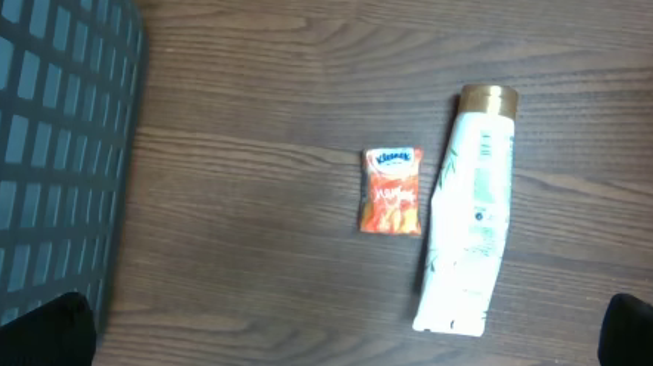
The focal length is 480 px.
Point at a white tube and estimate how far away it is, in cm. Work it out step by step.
Pixel: (474, 185)
Edges: (451, 332), (489, 85)
Size in the image = sqrt((489 - 451)**2 + (332 - 85)**2) = 250 px
Real size ~ 20.8 cm
Depth = focal length * real size / size in the image = 480 * 20.8 / 250 = 39.9 cm
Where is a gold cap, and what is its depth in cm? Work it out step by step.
Pixel: (483, 98)
Edges: (461, 95), (516, 103)
Size in the image = sqrt((516 - 461)**2 + (103 - 95)**2) = 56 px
Real size ~ 4.7 cm
Depth = focal length * real size / size in the image = 480 * 4.7 / 56 = 40.3 cm
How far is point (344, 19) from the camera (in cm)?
45.9
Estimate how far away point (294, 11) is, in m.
0.46
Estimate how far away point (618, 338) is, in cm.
8.4
